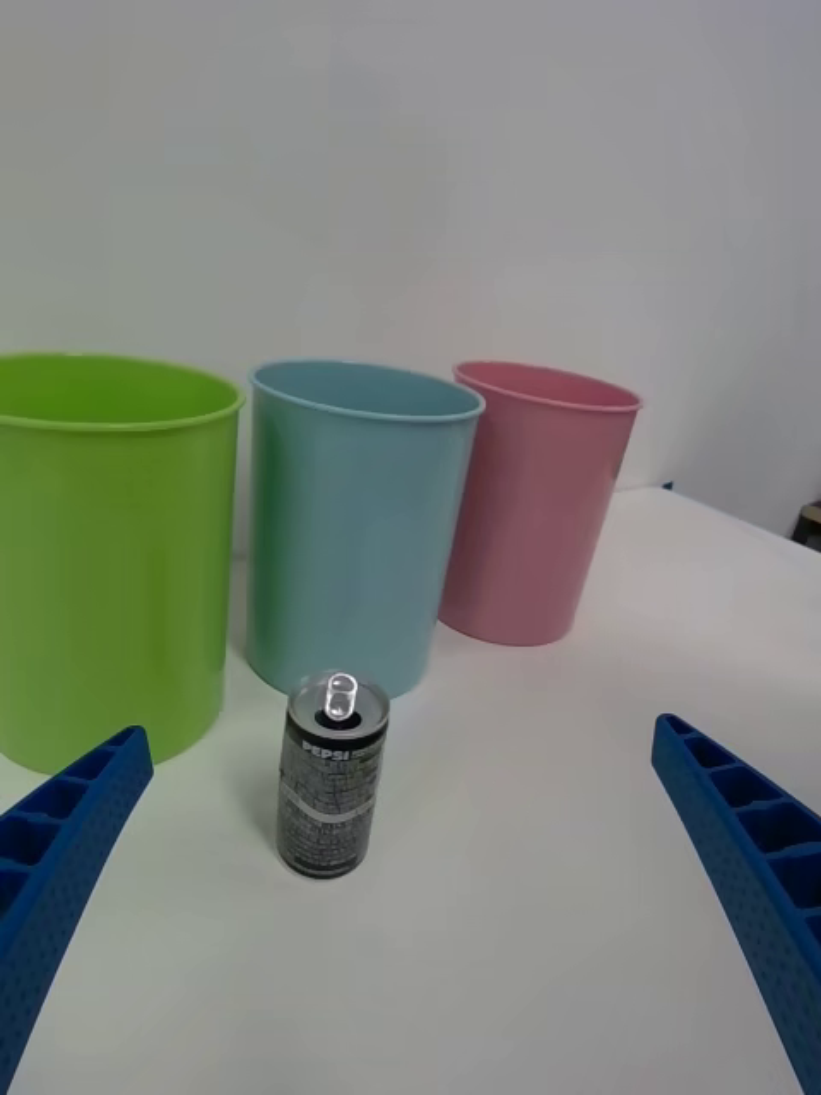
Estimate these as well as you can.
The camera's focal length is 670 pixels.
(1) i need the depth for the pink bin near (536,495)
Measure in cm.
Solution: about 54.6 cm
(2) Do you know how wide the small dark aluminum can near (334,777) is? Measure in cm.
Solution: about 5.1 cm
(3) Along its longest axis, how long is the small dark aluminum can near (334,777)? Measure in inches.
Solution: about 4.5 in
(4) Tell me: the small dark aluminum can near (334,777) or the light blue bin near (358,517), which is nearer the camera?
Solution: the small dark aluminum can
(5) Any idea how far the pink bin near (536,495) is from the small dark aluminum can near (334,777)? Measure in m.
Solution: about 0.302 m
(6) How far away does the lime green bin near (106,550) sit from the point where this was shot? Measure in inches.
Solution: about 13.6 in
